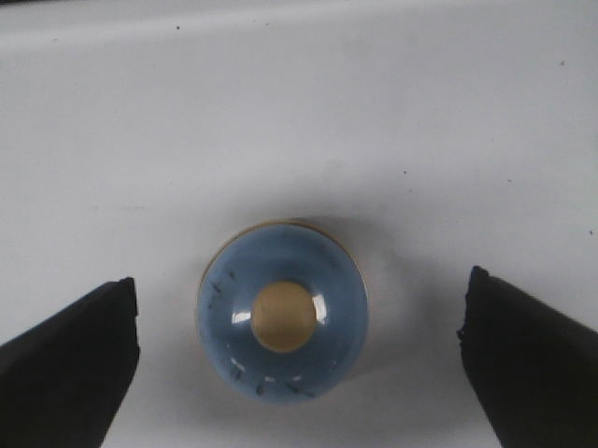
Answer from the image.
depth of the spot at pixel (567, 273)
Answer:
0.18 m
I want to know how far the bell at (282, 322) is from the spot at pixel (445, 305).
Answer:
0.08 m
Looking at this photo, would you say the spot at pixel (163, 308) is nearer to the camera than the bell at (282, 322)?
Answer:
no
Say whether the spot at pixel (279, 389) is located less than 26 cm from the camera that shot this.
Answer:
yes
